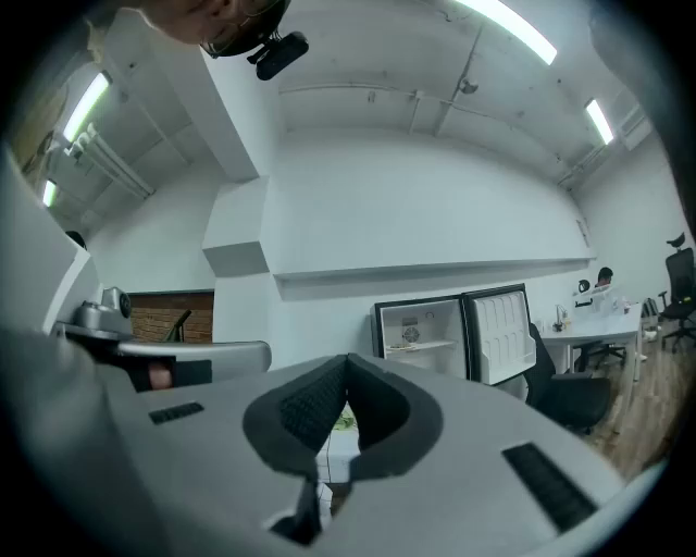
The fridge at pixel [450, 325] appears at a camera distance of 724mm.
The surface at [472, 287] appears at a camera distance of 1081mm.
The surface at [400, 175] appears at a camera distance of 1182mm.
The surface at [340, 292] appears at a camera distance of 1070mm.
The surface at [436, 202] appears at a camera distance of 1119mm.
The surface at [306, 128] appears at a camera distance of 1341mm.
